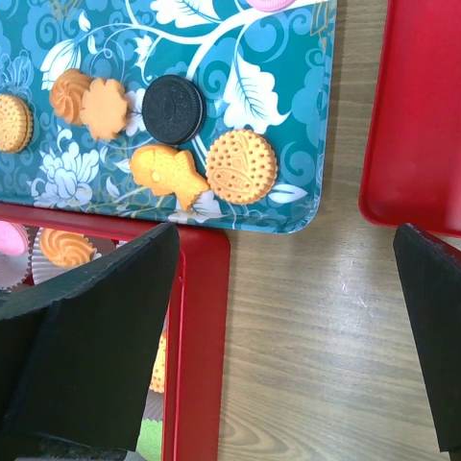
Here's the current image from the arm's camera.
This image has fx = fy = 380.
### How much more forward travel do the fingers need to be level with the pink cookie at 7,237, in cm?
approximately 11.4 cm

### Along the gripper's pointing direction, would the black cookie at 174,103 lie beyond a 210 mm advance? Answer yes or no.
no

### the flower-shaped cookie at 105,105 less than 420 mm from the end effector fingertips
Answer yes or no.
yes

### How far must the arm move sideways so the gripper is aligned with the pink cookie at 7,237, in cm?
23.3 cm to the left

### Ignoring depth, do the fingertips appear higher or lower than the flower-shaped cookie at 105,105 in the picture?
lower

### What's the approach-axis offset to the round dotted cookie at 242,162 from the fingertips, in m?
approximately 0.103 m

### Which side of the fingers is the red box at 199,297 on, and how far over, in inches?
2.0 in to the left

